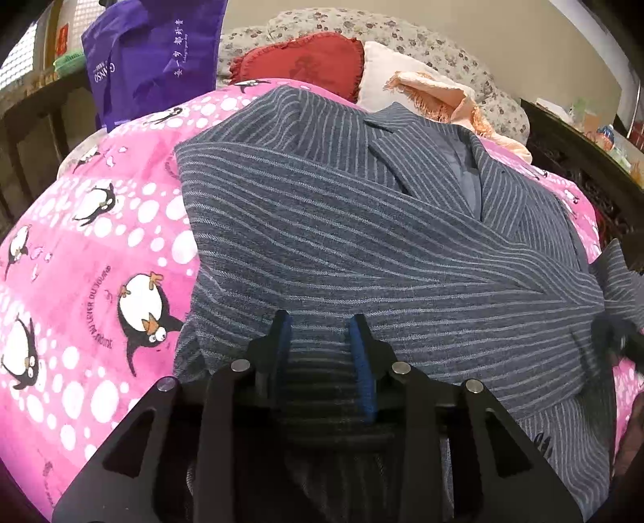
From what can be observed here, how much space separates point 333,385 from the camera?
10.4 centimetres

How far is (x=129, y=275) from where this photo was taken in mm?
119

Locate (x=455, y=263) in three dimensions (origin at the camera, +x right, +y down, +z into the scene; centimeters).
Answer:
(9.4, 0.0, 15.1)

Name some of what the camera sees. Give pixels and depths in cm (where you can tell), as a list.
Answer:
- grey pinstriped jacket (362,241): 14.4 cm
- pink penguin blanket (101,241)
- purple bag (153,52)
- red heart cushion (302,60): 56.6 cm

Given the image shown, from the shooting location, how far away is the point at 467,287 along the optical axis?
5.45 inches

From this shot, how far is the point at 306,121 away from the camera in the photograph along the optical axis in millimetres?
195

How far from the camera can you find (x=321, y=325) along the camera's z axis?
4.80 inches

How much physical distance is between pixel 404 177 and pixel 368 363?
0.506ft

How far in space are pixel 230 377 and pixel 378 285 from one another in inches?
3.77

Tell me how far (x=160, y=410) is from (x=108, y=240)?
0.138m

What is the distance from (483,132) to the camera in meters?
0.515

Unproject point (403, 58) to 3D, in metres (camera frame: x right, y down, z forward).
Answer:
(0.279, -0.660, 0.555)

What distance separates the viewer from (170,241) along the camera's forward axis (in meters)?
0.139

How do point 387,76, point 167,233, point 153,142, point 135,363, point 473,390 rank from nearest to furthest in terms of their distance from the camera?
point 473,390 → point 135,363 → point 167,233 → point 153,142 → point 387,76

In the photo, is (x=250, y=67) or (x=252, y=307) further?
(x=250, y=67)

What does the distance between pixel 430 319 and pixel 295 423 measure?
0.089 meters

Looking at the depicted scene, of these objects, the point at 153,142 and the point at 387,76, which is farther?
the point at 387,76

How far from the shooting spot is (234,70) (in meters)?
0.629
